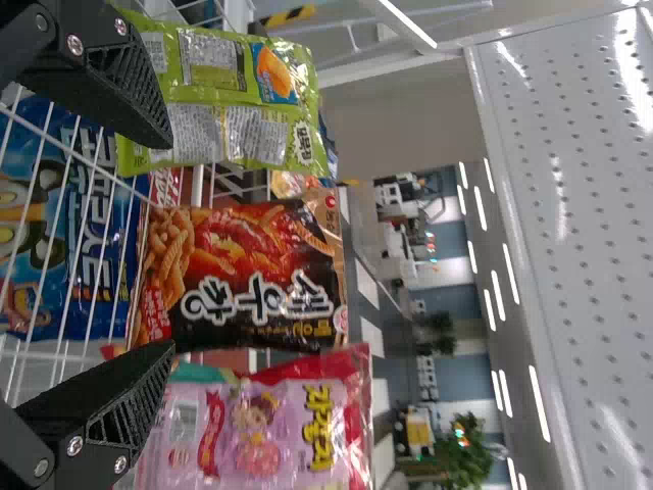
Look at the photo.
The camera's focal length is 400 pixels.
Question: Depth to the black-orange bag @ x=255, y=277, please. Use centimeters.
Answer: 37

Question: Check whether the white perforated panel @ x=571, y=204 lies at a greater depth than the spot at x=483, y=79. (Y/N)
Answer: N.

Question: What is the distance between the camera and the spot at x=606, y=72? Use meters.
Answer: 0.40

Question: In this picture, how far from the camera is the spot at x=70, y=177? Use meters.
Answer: 0.40

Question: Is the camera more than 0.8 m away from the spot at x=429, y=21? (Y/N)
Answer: Y.

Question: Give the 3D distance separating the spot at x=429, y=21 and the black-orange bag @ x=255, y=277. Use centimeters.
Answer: 191

